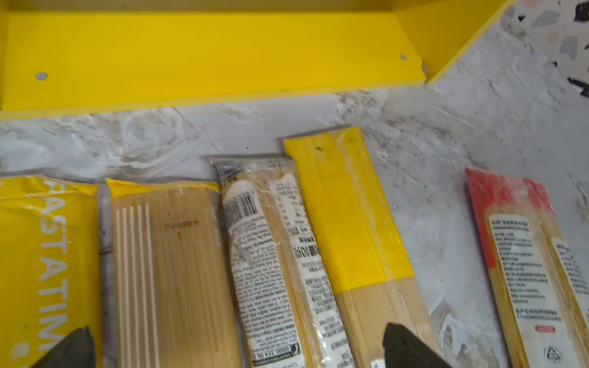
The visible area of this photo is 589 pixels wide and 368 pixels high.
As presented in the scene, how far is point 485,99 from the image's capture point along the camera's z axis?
0.47 metres

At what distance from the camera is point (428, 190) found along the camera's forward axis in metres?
0.36

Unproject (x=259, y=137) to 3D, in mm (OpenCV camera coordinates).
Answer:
(-38, -45, 313)

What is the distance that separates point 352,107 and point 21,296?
0.35 m

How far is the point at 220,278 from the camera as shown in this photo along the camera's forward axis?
218 millimetres

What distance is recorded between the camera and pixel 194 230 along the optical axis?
224 mm

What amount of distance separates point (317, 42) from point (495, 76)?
0.29m

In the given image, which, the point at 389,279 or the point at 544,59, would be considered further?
the point at 544,59

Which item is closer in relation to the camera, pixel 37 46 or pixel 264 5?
pixel 37 46

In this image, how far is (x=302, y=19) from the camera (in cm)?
39.8

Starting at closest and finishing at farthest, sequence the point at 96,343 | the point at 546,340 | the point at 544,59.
the point at 96,343 → the point at 546,340 → the point at 544,59

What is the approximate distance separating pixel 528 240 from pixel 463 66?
10.34 inches

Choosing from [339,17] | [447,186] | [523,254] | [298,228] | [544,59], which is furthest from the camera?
[544,59]

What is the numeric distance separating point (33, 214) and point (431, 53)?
47.0 centimetres

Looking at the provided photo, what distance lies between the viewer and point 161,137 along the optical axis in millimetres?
273

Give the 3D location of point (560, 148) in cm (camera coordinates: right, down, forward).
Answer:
(34.3, -4.6, 46.8)

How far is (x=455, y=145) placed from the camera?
405mm

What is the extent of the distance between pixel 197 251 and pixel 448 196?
10.99 inches

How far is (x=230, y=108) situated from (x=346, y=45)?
0.19 meters

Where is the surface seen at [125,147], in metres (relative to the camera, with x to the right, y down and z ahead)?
(-0.158, -0.032, 0.257)

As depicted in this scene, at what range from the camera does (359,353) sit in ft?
0.77

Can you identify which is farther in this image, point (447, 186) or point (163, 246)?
point (447, 186)

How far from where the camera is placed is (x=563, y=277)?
32.0 centimetres
